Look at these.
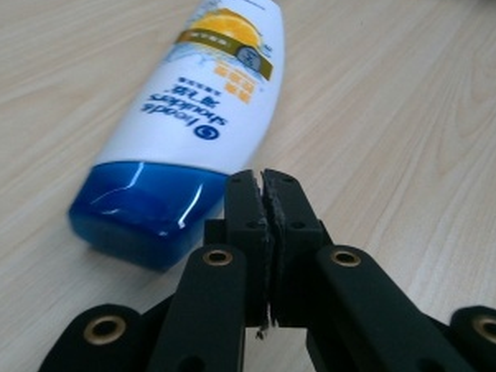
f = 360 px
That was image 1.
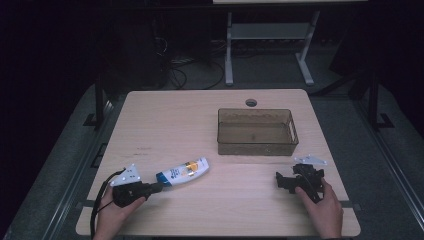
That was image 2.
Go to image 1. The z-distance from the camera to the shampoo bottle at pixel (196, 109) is 15 centimetres.
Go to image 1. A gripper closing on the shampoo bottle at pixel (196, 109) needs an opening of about 5 centimetres.
